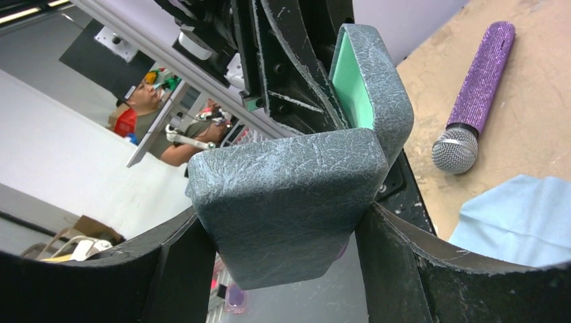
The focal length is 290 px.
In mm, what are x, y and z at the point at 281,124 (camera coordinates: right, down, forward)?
(-7, -30, 215)

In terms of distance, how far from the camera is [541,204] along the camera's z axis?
28.0cm

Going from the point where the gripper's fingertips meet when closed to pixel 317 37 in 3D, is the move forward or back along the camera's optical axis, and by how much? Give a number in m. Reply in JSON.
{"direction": "forward", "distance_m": 0.035}

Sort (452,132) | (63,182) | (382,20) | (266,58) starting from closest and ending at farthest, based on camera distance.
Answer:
(266,58), (452,132), (382,20), (63,182)

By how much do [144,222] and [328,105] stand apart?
8.600 feet

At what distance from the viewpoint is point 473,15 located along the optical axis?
523 millimetres

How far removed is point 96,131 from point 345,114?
3036 mm

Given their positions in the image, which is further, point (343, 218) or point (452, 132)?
point (452, 132)

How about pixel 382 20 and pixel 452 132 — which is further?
pixel 382 20

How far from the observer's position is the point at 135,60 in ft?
3.350

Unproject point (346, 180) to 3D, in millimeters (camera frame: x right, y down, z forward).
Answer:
(17, 5, 92)

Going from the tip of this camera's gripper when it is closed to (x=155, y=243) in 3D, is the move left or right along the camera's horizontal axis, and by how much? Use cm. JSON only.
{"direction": "left", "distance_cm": 3.7}

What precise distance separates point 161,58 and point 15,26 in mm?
3299

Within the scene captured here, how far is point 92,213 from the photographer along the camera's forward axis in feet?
7.271

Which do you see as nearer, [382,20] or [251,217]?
[251,217]

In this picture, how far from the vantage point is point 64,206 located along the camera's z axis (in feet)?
6.975

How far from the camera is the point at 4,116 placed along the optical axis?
219.9cm

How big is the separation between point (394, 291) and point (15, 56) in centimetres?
370.5

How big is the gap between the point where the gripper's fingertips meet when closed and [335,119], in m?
0.060

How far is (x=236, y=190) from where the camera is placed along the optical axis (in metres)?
0.086

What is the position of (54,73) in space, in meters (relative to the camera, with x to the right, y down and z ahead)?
(-2.253, -0.878, 2.754)

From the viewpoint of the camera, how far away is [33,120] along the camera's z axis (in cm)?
231.0

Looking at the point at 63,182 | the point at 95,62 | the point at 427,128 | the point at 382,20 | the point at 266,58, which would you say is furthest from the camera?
the point at 63,182

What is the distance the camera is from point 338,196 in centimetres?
9.9

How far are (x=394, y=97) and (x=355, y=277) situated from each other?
1.147 feet

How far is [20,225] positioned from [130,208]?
0.726m

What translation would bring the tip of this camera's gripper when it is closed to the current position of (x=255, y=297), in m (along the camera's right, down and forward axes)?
(-0.071, 0.243, 0.448)
